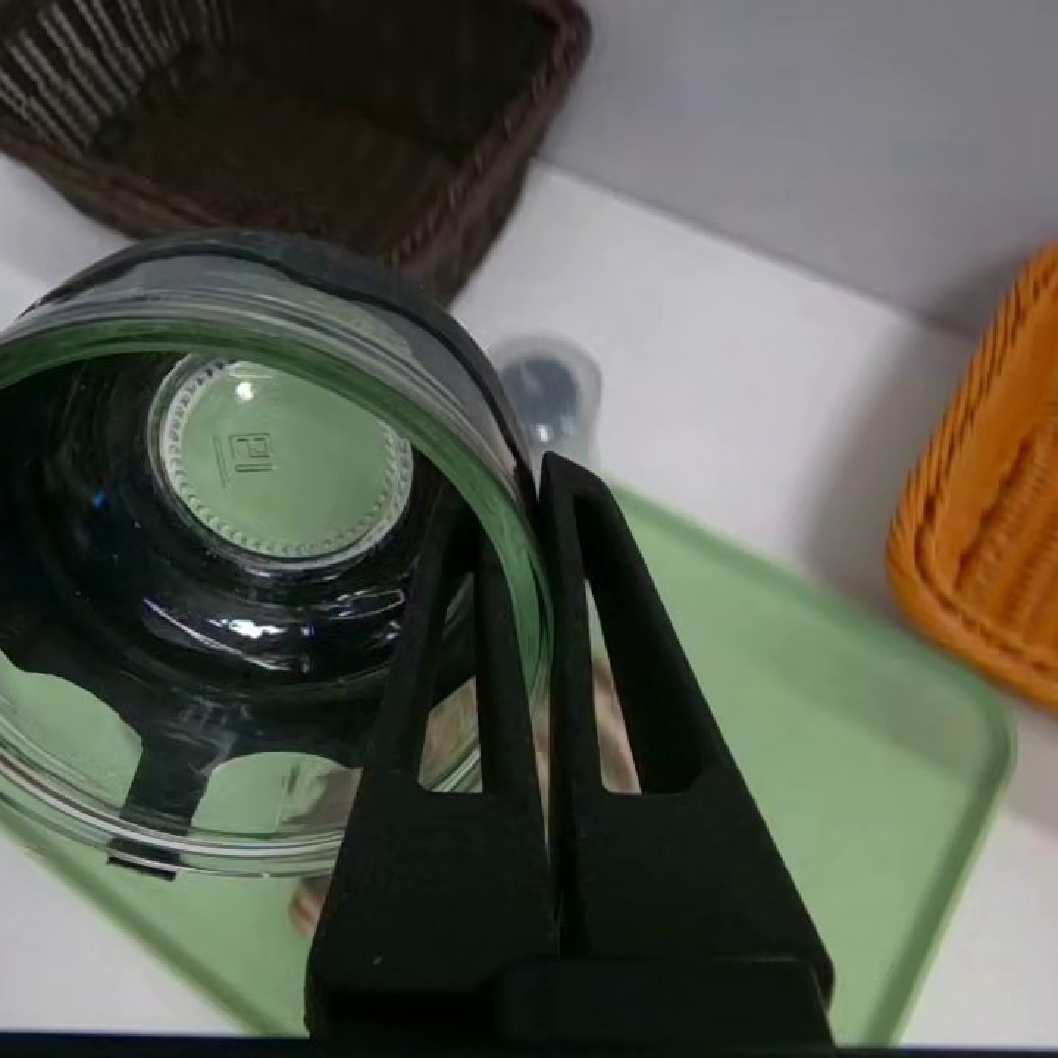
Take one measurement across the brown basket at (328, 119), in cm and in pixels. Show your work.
Actual size ≈ 25.1 cm
Edges: (0, 150), (534, 150)
Size in pixels = 534 - 0 = 534 px
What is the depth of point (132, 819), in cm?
11.5
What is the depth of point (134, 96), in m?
0.556
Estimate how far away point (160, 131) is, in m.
0.561
